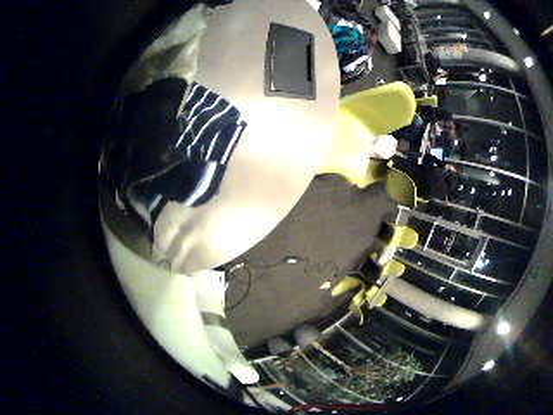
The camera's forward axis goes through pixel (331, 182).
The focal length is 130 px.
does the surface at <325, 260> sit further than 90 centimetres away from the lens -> yes
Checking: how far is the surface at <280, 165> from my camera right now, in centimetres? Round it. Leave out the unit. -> 28
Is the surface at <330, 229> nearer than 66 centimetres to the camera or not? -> no
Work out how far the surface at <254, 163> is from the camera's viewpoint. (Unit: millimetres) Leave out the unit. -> 244
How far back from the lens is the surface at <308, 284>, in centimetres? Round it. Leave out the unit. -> 152
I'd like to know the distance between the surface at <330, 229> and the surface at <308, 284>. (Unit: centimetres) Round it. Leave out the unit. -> 92
